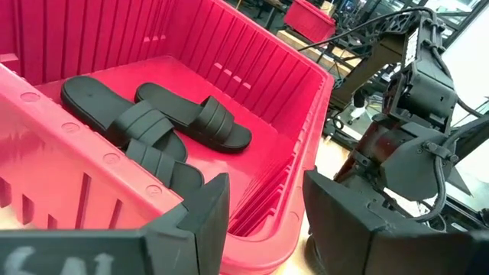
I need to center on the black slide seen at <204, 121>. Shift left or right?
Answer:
Left
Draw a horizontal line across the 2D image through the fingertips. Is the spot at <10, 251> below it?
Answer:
Yes
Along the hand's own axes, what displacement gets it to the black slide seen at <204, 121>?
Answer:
Left: 0.095 m, then down: 0.078 m, then forward: 0.380 m
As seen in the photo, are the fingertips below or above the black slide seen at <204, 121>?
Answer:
Below
